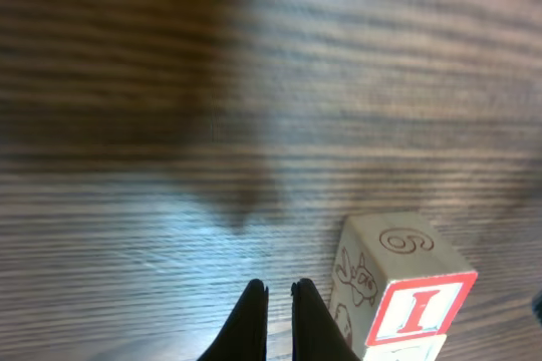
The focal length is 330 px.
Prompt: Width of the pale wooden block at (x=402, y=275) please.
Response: 4.7 cm

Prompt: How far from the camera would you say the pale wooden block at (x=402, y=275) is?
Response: 9.0 cm

